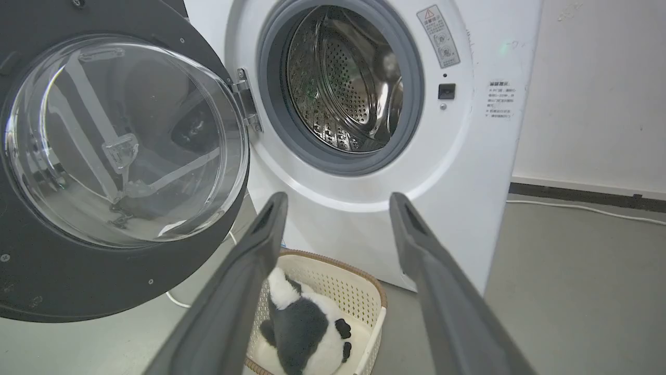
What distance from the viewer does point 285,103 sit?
0.592 meters

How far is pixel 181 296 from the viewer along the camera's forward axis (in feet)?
2.418

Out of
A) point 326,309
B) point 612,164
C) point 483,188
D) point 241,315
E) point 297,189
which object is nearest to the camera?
point 241,315

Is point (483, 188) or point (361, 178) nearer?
point (483, 188)

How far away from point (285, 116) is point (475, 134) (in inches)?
15.21

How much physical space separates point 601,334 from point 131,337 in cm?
107.7

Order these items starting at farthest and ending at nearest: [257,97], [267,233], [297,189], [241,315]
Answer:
[297,189], [257,97], [267,233], [241,315]

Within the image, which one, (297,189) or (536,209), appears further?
(536,209)

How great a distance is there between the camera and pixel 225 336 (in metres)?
0.062

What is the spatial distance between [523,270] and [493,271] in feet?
0.233

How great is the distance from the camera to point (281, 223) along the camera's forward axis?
99mm

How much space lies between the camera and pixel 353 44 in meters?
0.747

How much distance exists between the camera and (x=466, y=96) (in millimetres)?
352

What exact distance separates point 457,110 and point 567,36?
21.82 inches

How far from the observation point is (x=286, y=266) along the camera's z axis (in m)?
0.609

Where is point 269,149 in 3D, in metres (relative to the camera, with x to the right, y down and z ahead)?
(-0.150, -0.085, 0.620)

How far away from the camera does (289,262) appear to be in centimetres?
60.4

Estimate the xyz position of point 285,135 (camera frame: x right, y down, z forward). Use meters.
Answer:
(-0.104, -0.110, 0.572)

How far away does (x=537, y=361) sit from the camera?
18.15 inches

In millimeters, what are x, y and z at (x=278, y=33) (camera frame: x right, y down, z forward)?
(-98, -274, 462)

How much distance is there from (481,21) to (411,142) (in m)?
0.190

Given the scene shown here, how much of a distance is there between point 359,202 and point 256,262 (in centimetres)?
47.8

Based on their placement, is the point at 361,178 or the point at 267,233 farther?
the point at 361,178
